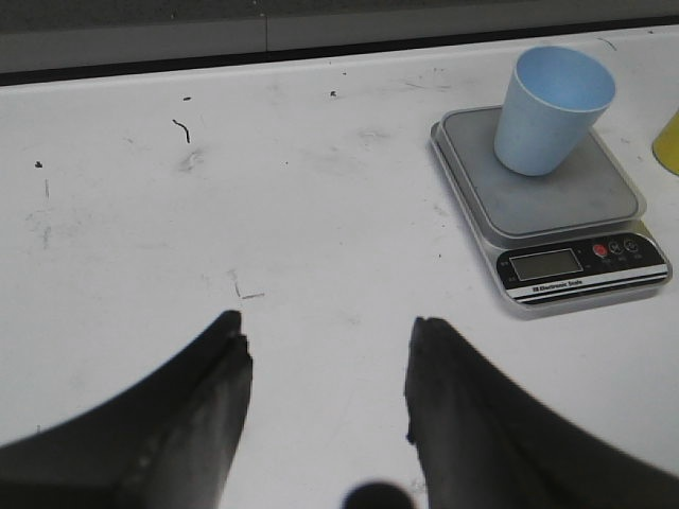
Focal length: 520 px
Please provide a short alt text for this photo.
Light blue cup on an electronic scale

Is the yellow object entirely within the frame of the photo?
No, the yellow object is cut off by the right edge of the photo.

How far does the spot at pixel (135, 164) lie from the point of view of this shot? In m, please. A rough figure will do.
0.46

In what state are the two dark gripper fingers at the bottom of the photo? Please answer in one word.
Open

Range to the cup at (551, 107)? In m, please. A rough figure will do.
0.37

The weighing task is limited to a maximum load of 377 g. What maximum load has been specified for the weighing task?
The specified maximum load is 377 g.

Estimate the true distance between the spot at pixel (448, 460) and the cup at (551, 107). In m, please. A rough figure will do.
0.33

